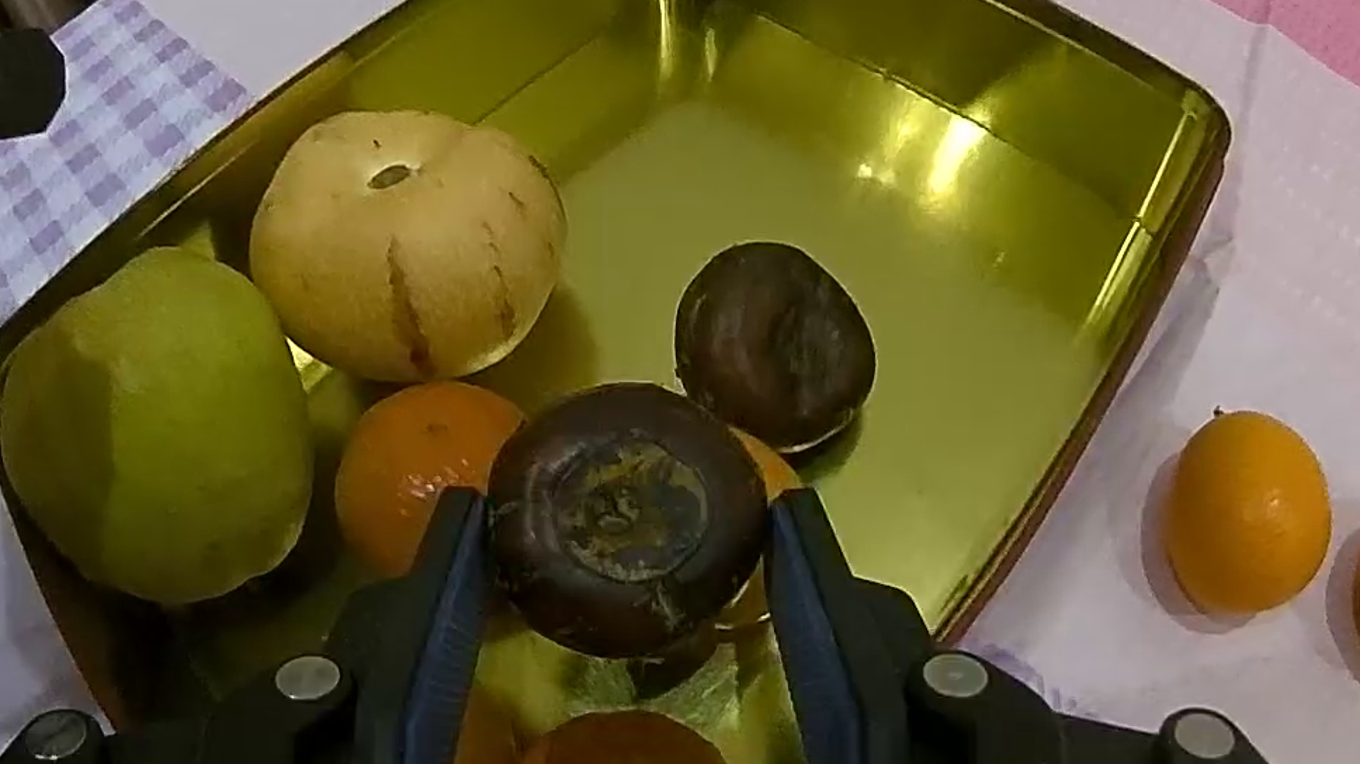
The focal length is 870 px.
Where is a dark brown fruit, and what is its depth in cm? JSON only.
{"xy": [780, 344], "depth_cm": 15.8}
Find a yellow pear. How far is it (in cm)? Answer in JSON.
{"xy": [408, 246], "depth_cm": 15.4}
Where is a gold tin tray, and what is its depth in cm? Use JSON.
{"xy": [1124, 84], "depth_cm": 17.3}
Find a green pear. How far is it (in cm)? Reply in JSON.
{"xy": [155, 422], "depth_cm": 13.2}
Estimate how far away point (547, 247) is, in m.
0.170
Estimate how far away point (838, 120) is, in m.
0.227
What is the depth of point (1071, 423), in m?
0.170
